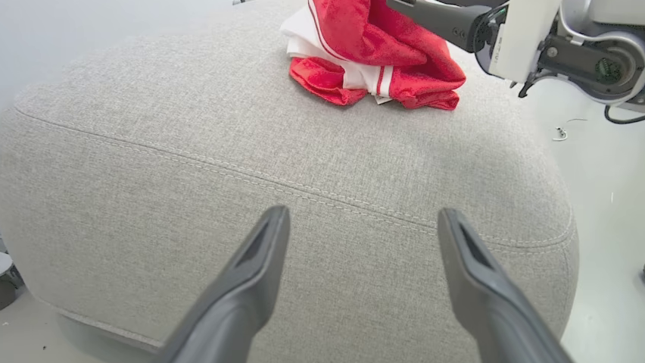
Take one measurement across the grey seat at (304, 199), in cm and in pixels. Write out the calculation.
Real size ≈ 49.5 cm
Opposite edges: (13, 101), (575, 290)
Apparent size = √((575 - 13)² + (290 - 101)²) = 593 px
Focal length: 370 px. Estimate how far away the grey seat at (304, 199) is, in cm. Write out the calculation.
Distance from the camera = focal length × real size / apparent size = 370 × 49.5 / 593 = 30.9 cm
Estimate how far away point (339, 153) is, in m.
0.293
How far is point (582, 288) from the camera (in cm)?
73.3
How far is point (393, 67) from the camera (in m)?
0.336
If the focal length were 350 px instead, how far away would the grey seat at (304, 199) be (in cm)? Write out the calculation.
Distance from the camera = focal length × real size / apparent size = 350 × 49.5 / 593 = 29.2 cm
